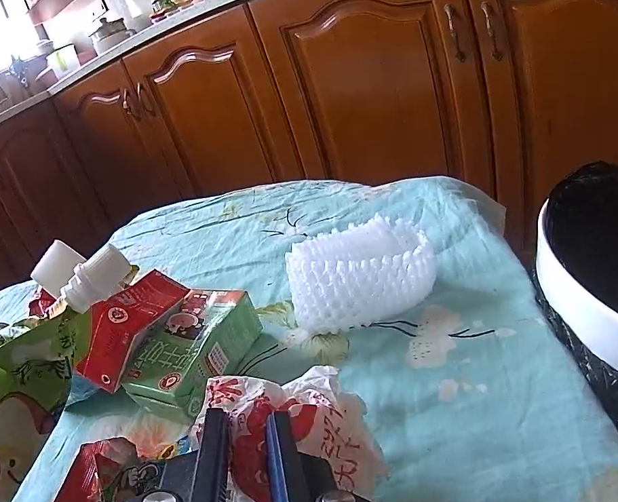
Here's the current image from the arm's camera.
* **further back: the green carton at (192, 363) or the surface at (219, 76):** the surface at (219, 76)
* **spatial distance the green carton at (192, 363) to the surface at (446, 98):** 739 millimeters
* **viewer distance to the surface at (234, 337):** 240 millimeters
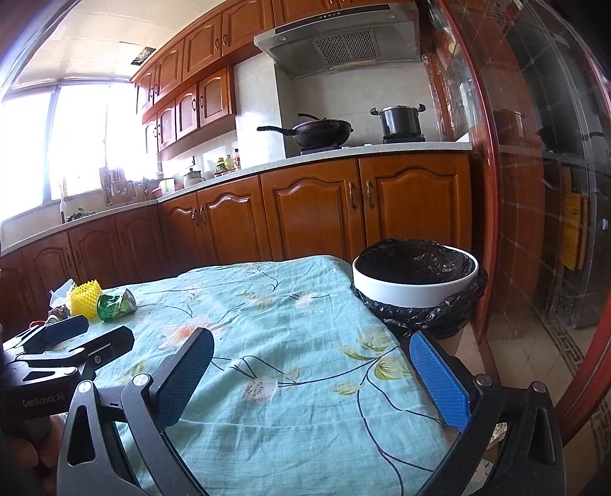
* **further back: the white-rimmed bin at (414, 292) or the surface at (239, 89):** the surface at (239, 89)
* **spatial distance the surface at (378, 445) to the white-rimmed bin at (414, 292):** 182 millimeters
* **viewer distance to the surface at (378, 445):** 110 millimeters
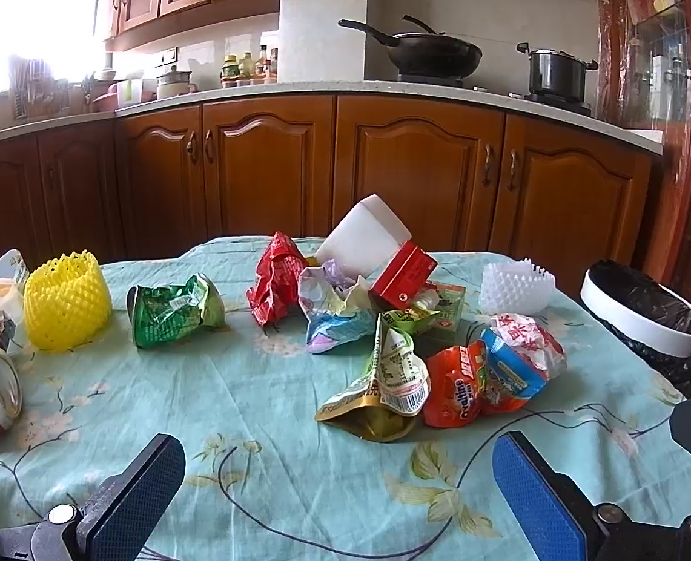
* **further back: the surface at (262, 456) or the smooth white block at (364, 239):** the smooth white block at (364, 239)
* **spatial distance the crushed green foil bag at (173, 315) to the orange foil pouch at (455, 394):** 220 millimeters
* **viewer distance to the green-and-gold torn packet at (385, 391):** 201 millimeters
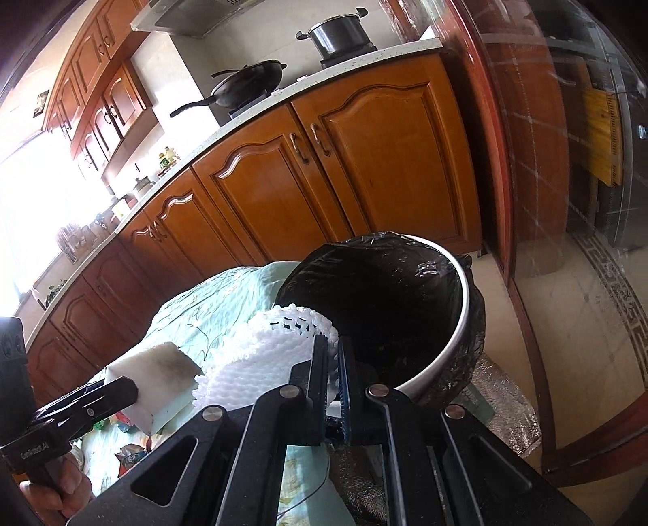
* **further back: the surface at (541, 270) or the surface at (493, 172):** the surface at (493, 172)
* **spatial distance the surface at (147, 276) to the surface at (397, 73):** 1687 millimeters
* **viewer distance to the surface at (347, 396):** 79 millimeters
